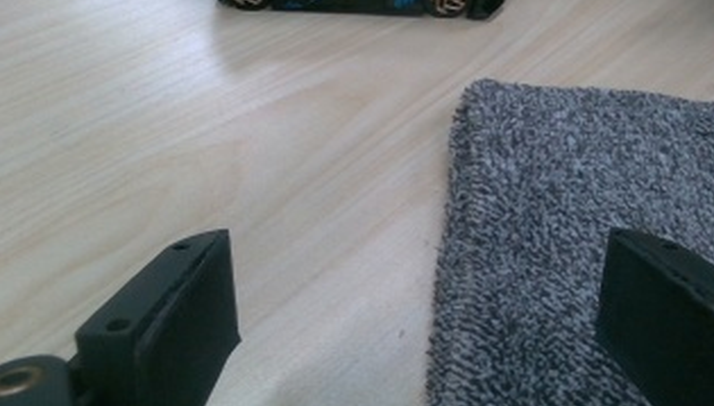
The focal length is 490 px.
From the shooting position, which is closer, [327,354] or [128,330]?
[128,330]

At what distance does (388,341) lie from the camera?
0.140 m

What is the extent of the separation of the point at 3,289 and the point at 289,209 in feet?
0.292

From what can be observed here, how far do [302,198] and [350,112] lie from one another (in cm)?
4.5

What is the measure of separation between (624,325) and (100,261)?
145 millimetres

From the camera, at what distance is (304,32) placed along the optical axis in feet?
0.734

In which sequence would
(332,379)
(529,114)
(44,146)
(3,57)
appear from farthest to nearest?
(3,57)
(44,146)
(529,114)
(332,379)

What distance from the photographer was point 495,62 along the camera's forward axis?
0.700 feet

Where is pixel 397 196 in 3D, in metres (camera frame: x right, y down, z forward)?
(0.014, -0.002, 0.171)

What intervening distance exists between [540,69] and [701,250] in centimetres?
10.5

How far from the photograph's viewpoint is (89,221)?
0.163 meters

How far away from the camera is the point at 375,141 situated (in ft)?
0.608

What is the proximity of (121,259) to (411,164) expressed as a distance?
10.2cm

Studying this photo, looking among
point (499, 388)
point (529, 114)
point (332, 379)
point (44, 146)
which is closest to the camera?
point (499, 388)

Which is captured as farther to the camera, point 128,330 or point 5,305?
point 5,305

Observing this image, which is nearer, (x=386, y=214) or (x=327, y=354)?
(x=327, y=354)

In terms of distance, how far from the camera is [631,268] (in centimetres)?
8.4

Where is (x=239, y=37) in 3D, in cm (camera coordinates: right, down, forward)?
(-5.2, -7.3, 22.1)

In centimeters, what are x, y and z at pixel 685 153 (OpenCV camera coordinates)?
(10.5, -1.6, 15.5)

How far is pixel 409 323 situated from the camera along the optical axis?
143 mm

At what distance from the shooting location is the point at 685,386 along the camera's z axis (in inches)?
2.79

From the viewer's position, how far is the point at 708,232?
0.463ft

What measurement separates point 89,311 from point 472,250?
0.113 metres
